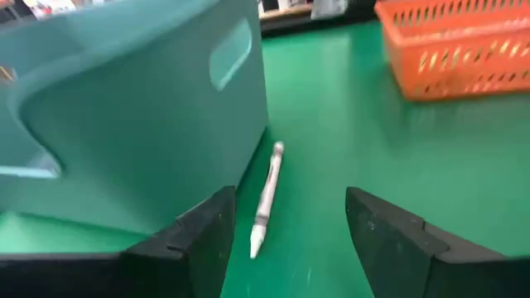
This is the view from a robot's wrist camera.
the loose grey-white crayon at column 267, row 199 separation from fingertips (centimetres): 7.0
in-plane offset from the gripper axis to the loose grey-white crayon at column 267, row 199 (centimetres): 1.1 to the left; 3.5 down
